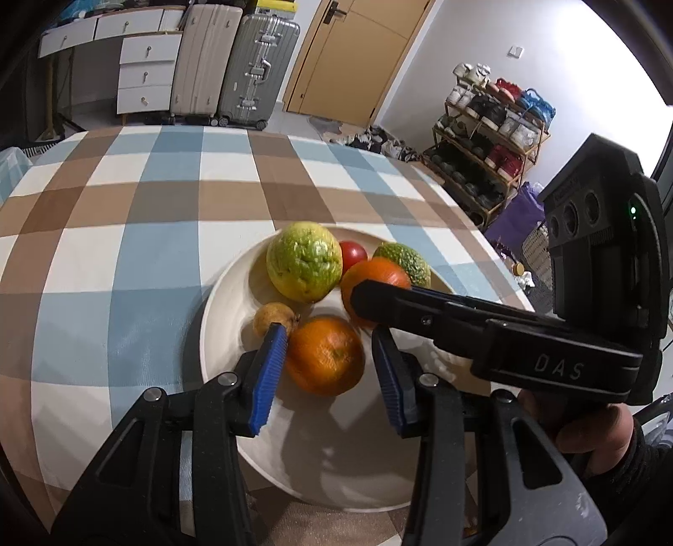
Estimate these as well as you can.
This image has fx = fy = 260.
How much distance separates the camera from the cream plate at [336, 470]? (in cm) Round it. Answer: ~12 centimeters
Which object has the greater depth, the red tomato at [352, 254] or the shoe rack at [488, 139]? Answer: the shoe rack
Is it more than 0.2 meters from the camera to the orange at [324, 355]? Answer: no
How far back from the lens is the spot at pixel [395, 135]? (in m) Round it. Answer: ~2.68 meters
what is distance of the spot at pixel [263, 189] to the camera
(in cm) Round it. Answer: ~30 centimeters
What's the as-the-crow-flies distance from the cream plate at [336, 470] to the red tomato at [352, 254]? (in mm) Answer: ~164 millimeters
